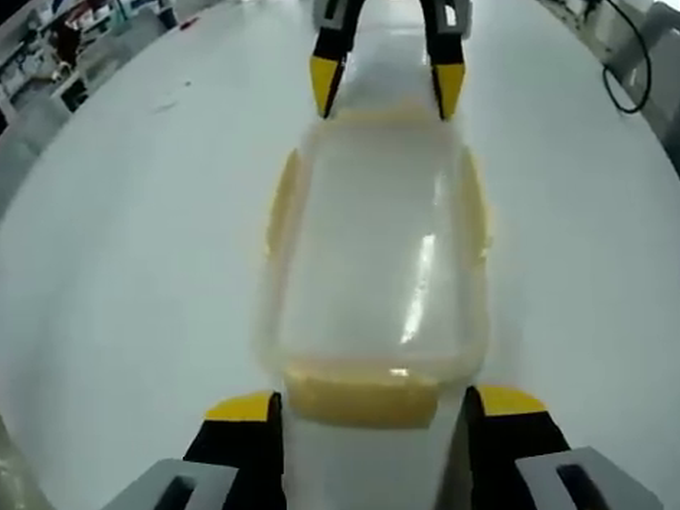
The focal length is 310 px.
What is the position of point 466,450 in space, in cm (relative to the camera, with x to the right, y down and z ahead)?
(5.1, 8.5, 10.3)

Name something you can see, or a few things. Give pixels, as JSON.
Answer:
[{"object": "clear plastic container", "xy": [375, 249]}, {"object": "cable", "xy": [649, 66]}, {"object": "white table", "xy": [108, 234]}]

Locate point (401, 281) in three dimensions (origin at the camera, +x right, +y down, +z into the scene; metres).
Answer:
(0.030, 0.013, 0.149)

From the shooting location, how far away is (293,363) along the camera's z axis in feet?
0.447

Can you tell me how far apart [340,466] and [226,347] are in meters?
0.081

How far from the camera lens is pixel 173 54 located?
19.35 inches

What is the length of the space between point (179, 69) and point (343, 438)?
56.4cm

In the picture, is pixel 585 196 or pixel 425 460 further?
pixel 585 196

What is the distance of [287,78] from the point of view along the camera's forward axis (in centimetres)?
28.5

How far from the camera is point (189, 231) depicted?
19.3 cm

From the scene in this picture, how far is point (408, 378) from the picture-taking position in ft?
0.397

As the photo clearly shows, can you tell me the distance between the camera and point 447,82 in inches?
7.06

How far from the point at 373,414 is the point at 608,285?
0.147m

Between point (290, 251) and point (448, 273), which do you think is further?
point (290, 251)

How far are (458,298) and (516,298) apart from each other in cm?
3.1

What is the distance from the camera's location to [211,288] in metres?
0.167

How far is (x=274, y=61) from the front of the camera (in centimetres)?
32.1

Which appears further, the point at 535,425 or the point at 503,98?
the point at 503,98
